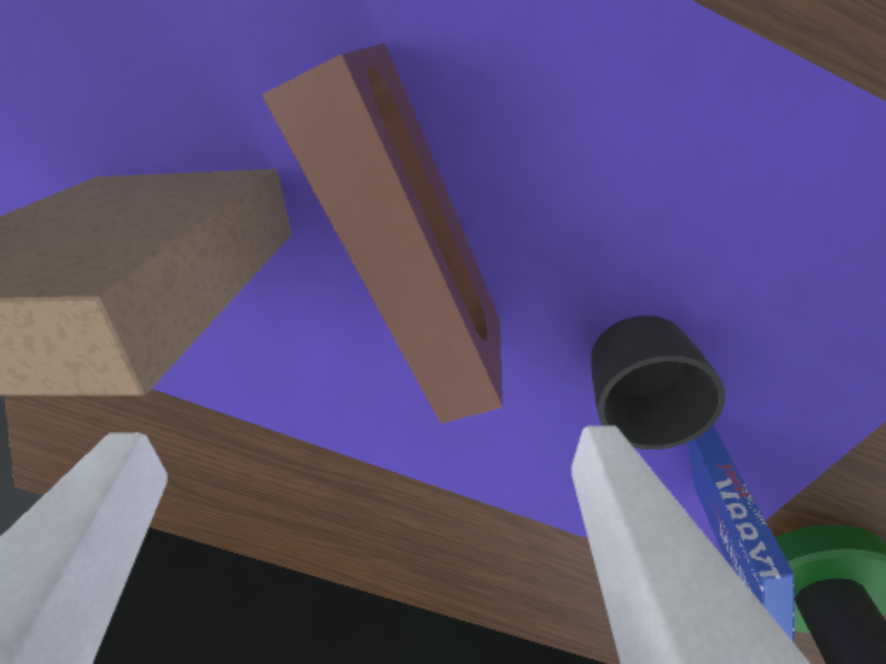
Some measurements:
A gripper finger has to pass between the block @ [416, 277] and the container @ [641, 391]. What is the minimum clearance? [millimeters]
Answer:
48 mm
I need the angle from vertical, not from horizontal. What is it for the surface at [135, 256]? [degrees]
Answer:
0 deg
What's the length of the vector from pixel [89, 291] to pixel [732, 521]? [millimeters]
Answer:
258 mm
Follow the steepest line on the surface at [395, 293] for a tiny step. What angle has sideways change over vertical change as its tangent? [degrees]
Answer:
90 deg
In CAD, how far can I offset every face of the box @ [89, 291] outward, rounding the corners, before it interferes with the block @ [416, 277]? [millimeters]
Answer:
40 mm
